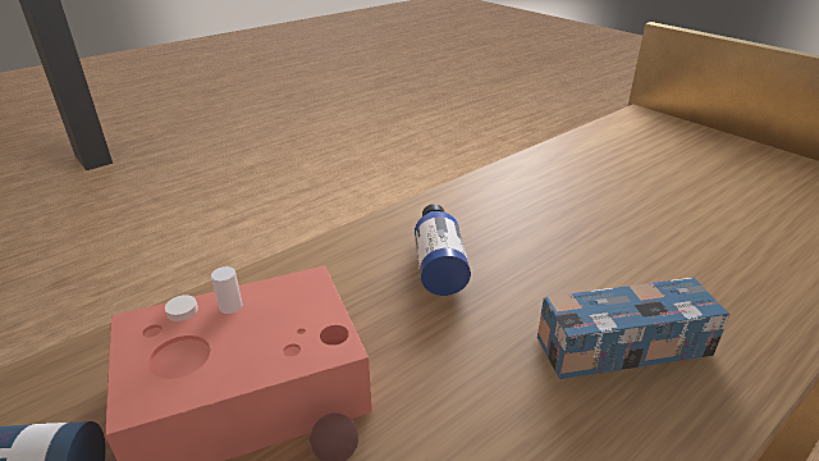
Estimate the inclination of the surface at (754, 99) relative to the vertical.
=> 0 degrees
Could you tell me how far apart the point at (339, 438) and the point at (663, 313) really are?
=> 32 cm
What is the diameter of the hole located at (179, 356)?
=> 5 cm
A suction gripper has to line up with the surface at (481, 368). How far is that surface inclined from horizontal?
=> 0 degrees
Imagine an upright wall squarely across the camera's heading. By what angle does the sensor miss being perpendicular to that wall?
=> 57 degrees
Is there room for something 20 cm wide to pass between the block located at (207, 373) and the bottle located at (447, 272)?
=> no
